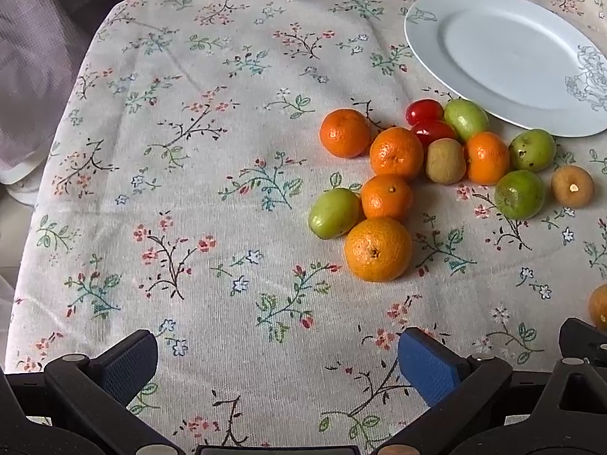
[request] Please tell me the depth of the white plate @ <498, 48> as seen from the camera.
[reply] 296 mm
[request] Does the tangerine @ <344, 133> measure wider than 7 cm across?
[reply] nope
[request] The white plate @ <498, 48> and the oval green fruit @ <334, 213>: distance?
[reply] 233 mm
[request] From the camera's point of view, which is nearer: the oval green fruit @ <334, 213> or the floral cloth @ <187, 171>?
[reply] the oval green fruit
